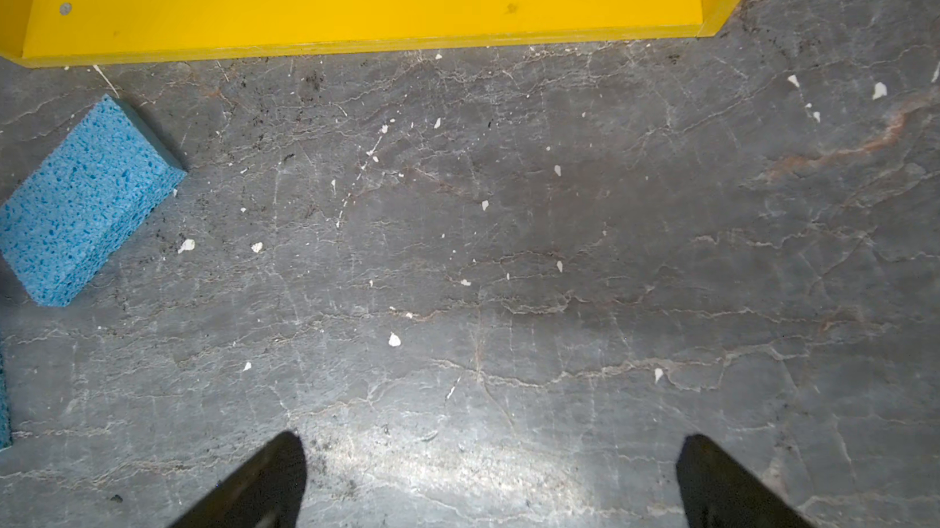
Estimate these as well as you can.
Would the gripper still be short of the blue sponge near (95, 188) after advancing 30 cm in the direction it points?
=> no
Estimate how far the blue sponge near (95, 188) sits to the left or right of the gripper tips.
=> 27.3 cm left
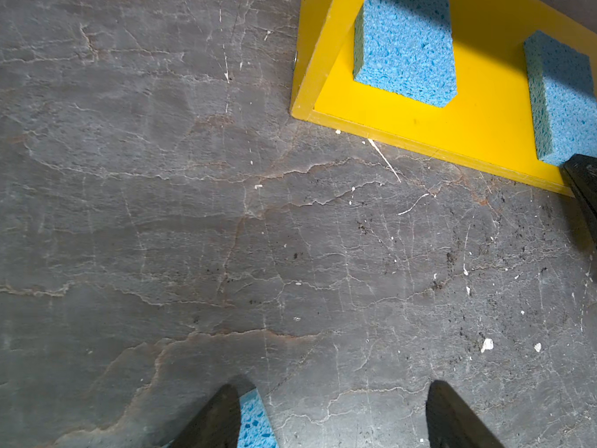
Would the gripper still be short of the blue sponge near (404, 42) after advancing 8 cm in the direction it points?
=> yes
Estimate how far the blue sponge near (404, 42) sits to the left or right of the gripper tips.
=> 4.9 cm right
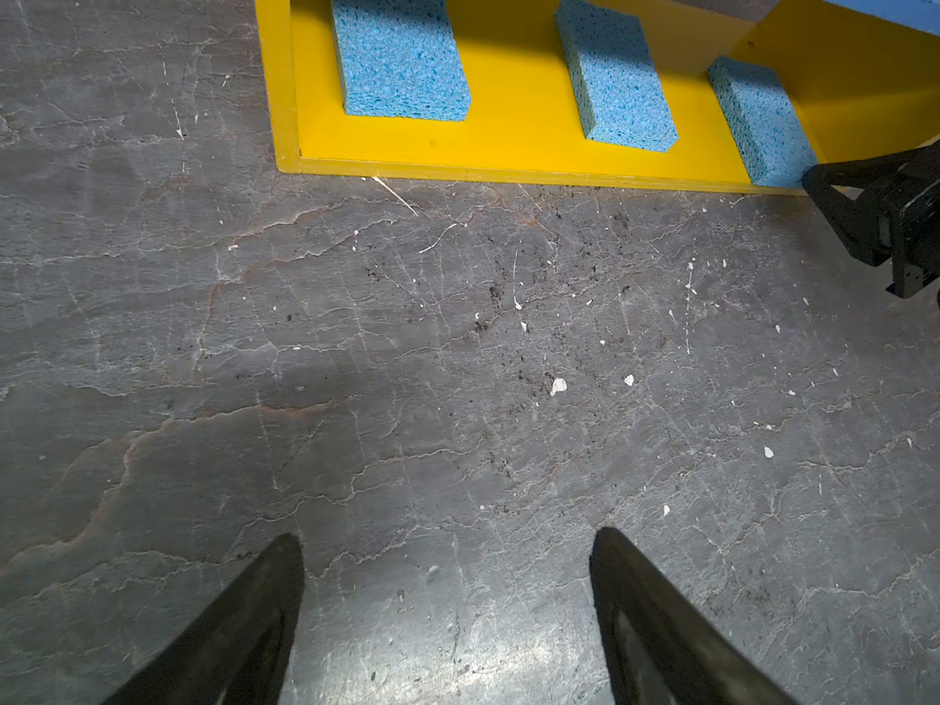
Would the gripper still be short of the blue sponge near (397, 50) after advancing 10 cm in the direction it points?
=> yes
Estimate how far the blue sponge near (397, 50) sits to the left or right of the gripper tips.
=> 3.1 cm left
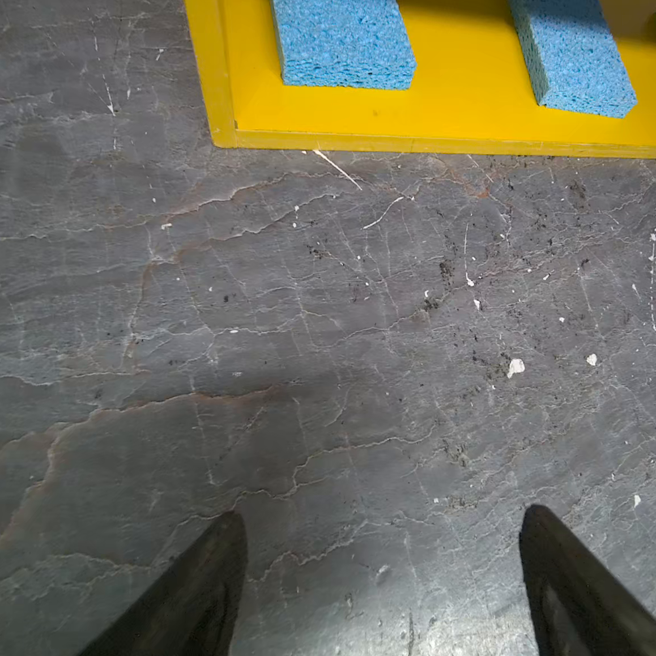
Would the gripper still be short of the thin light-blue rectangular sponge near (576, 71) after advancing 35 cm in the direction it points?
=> no
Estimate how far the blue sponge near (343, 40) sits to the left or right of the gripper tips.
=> 2.3 cm left
